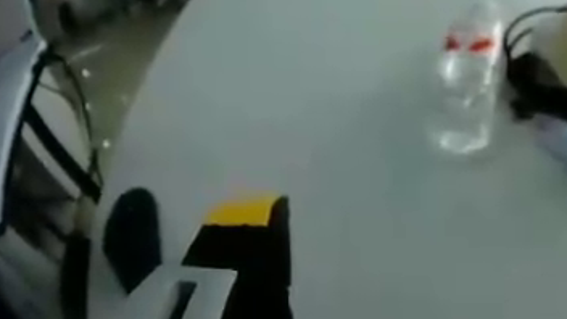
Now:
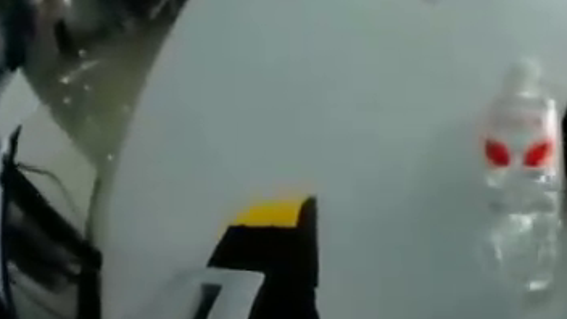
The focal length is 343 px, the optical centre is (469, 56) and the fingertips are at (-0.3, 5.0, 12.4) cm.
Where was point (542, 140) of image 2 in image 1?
[486, 38]
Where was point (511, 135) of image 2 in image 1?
[465, 36]
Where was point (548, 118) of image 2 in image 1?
[494, 29]
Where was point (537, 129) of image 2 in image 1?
[484, 33]
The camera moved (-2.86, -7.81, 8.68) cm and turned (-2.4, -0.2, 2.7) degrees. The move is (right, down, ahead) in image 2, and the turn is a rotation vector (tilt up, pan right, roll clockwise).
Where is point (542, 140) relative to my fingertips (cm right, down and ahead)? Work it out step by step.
Match in image 1: (486, 38)
Lens distortion: small
Corrected for the turn = (486, 38) rotated by (2.4, 0.2, -2.7) degrees = (486, 23)
Disparity in y = 23 - 140 = -117 px
Pixels from centre = 23 - 56 = -33 px
Depth = (focal length × move down - pixels from centre × move ahead) / disparity = (343 × (-7.81) - (-33) × 8.68) / (-117) = (-2678.83 - (-286.44)) / (-117) = -2392.39 / (-117) = 20.4 cm
Right of the camera ≈ 4.5 cm
Down from the camera ≈ 5.2 cm
Offset = (right, down, depth) - fingertips = (4.5, 5.2, 20.4) - (-0.3, 5.0, 12.4) = (4.8, 0.2, 8.0) cm
Between the fingers? no
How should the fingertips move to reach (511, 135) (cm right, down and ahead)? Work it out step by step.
Match in image 1: (465, 36)
Lens distortion: small
Corrected for the turn = (465, 36) rotated by (2.4, 0.2, -2.7) degrees = (465, 22)
Disparity in y = 22 - 135 = -113 px
Pixels from centre = 22 - 56 = -34 px
Depth = (focal length × move down - pixels from centre × move ahead) / disparity = (343 × (-7.81) - (-34) × 8.68) / (-113) = (-2678.83 - (-295.12)) / (-113) = -2383.71 / (-113) = 21.1 cm
Right of the camera ≈ 2.7 cm
Down from the camera ≈ 5.0 cm
Offset = (right, down, depth) - fingertips = (2.7, 5.0, 21.1) - (-0.3, 5.0, 12.4) = (3.0, 0.0, 8.7) cm
Between the fingers? no
